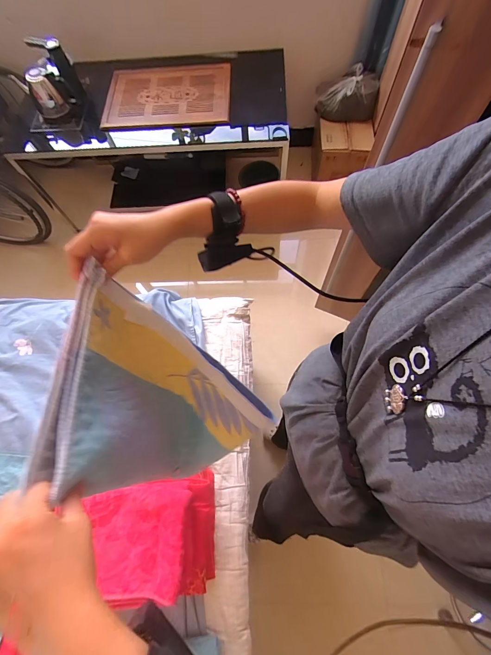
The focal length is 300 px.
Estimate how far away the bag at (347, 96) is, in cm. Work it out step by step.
Edges: (316, 92), (378, 92)
True span: about 29.3 cm
Span in pixels = 378 - 316 = 62 px
Distance from the camera = focal length * true span / span in pixels = 300 * 29.3 / 62 = 141.8 cm
